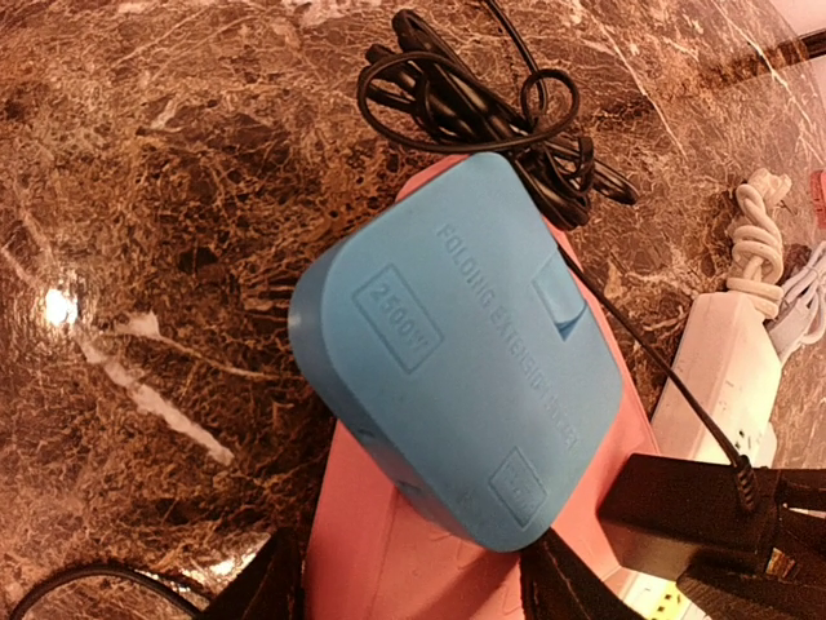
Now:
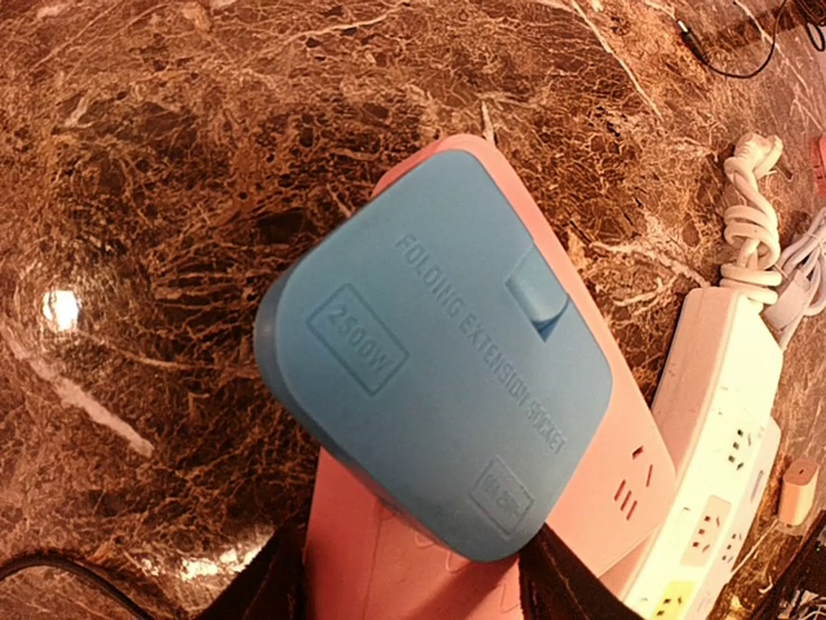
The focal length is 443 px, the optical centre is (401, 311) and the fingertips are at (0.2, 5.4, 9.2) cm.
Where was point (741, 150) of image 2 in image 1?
[752, 180]
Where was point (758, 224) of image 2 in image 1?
[763, 242]
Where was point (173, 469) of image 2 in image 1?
[251, 477]
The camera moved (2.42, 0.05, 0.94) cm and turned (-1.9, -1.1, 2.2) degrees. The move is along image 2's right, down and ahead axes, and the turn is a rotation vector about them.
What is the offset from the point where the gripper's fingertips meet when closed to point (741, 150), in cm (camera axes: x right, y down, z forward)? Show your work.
In image 1: (752, 180)
Lens distortion: too large to triangulate
Depth by eye ≈ 18.8 cm
Right of the camera ≈ 19.3 cm
Down from the camera ≈ -9.1 cm
Offset = (right, down, depth) - fingertips = (19.3, -9.1, 18.8) - (0.2, 5.4, 9.2) = (19.1, -14.5, 9.6) cm
Is that point where the fingertips would close? no
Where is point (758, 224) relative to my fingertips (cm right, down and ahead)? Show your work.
In image 1: (763, 242)
Lens distortion: too large to triangulate
Depth by eye ≈ 17.1 cm
Right of the camera ≈ 18.1 cm
Down from the camera ≈ -4.4 cm
Offset = (right, down, depth) - fingertips = (18.1, -4.4, 17.1) - (0.2, 5.4, 9.2) = (17.9, -9.8, 7.9) cm
Is that point where the fingertips would close? no
